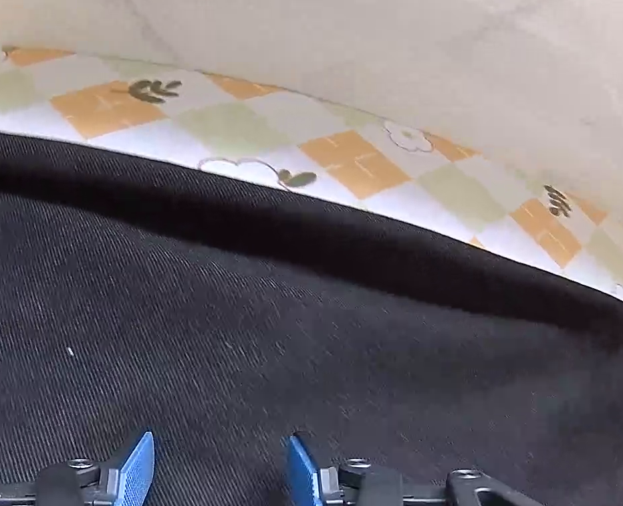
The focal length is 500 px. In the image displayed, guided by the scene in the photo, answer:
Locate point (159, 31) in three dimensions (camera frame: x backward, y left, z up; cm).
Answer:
(-34.4, 10.9, 17.4)

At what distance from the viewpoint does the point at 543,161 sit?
43.6 centimetres

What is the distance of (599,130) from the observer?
405mm

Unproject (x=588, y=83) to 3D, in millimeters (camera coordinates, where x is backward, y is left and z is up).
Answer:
(-372, -247, 155)

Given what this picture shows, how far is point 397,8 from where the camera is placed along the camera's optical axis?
0.343m

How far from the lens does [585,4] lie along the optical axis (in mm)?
315

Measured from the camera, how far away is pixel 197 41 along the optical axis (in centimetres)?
35.5

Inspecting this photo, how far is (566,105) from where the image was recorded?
0.392 meters

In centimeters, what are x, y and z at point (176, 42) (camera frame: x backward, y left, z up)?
(-35.2, 9.7, 16.6)

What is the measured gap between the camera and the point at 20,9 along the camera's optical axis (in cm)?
31.1

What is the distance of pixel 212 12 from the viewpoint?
13.42 inches

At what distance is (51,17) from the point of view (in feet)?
1.053
